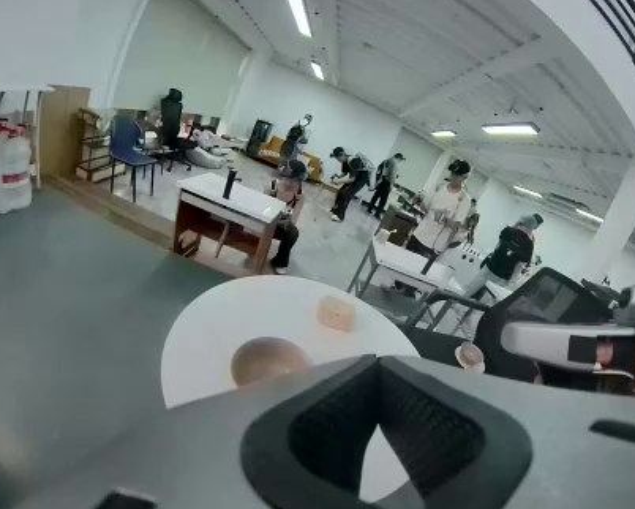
Question: Need the closer of the sponge at 337,312 and the bowl at 269,361 to the camera. Use a full sentence.
Answer: When the sponge at 337,312 and the bowl at 269,361 are compared by distance to the camera, the closer is the bowl.

Question: Depth of point 221,242 from the viewer? Use a full sentence.
Answer: Point 221,242 appears at a camera distance of 1.58 m.

Question: Under 2 m from the camera, point 341,71?
Answer: No.

